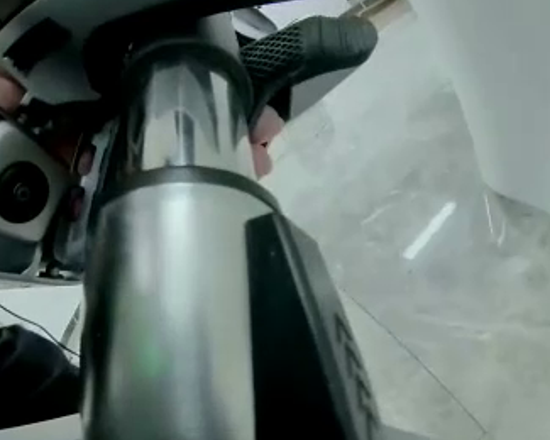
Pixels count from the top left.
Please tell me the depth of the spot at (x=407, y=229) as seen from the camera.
48.0 cm.

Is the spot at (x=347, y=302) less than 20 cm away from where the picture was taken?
No.

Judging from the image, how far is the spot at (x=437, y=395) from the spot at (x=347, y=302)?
21.4 cm.

